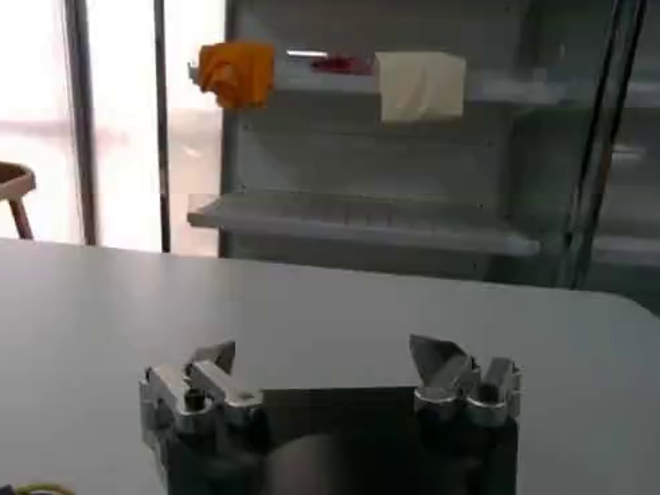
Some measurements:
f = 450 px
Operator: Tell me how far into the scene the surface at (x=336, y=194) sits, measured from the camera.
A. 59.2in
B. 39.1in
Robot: A
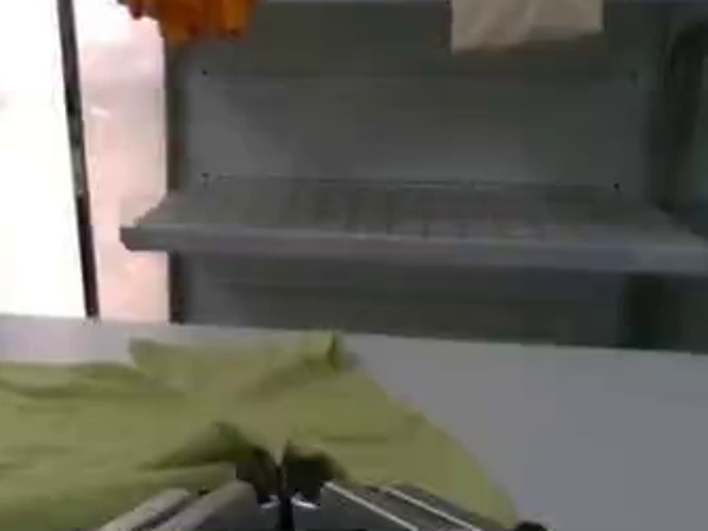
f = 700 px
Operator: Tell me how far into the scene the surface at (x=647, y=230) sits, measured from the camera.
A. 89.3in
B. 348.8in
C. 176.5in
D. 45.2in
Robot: D
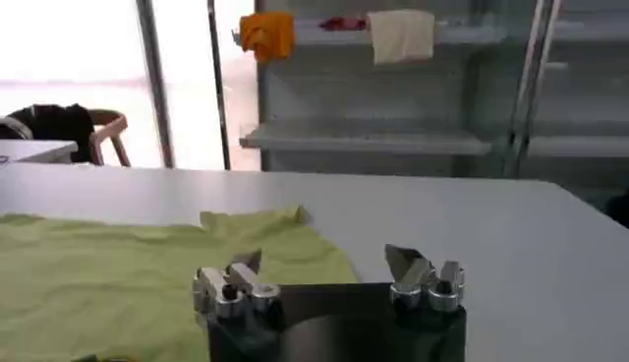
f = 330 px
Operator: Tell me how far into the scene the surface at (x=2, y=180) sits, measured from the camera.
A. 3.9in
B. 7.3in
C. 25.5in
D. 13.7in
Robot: C
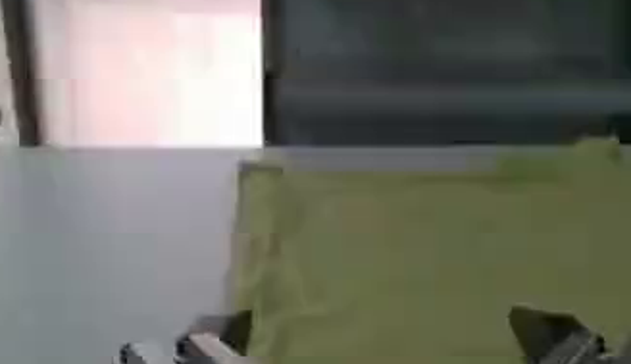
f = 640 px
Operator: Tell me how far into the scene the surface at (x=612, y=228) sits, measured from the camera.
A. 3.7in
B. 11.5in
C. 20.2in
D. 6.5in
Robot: C
